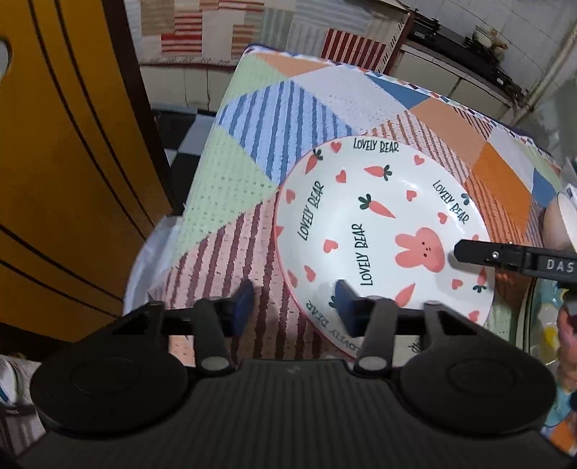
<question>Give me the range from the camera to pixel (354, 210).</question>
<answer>219 millimetres</answer>
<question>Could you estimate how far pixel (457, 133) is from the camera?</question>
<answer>334 millimetres</answer>
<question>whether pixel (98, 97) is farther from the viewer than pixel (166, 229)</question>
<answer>No</answer>
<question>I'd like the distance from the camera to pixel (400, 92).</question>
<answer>352 millimetres</answer>
